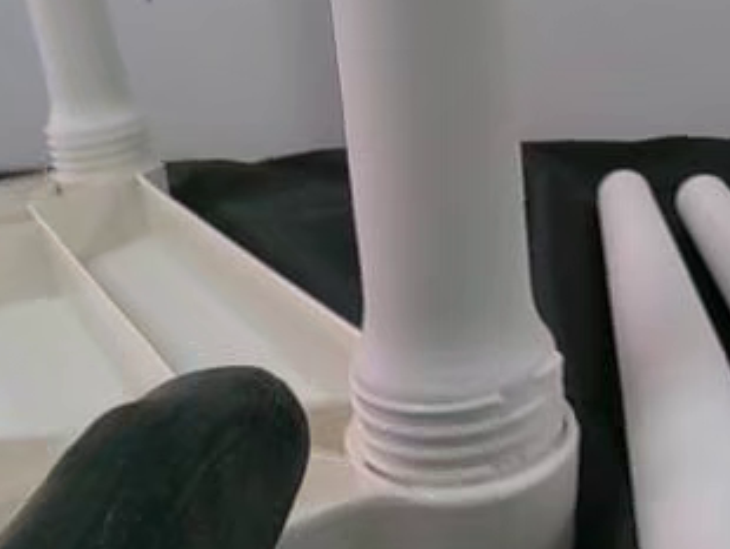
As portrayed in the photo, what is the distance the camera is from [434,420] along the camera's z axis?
7.65 inches

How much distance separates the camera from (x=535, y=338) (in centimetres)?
20.2

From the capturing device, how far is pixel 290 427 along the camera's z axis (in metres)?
0.098

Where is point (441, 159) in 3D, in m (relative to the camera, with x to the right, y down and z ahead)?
(0.015, -0.022, 0.179)

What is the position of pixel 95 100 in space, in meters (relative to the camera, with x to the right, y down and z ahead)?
(-0.116, -0.076, 0.438)

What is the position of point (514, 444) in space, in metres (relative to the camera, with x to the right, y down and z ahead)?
(0.032, 0.036, 0.196)

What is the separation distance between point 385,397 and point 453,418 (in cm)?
1.6

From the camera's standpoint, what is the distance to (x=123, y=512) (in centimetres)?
6.9

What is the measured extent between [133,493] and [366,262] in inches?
5.16

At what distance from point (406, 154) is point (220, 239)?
0.655 feet

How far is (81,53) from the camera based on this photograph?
1.420 ft

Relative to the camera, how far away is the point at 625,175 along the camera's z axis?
17.74 inches

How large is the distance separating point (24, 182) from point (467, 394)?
30.4 cm

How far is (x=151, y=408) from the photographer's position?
0.083m

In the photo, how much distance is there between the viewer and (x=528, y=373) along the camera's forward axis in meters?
0.199

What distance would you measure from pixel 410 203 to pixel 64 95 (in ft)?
0.972

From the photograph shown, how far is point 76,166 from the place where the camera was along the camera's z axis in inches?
17.37
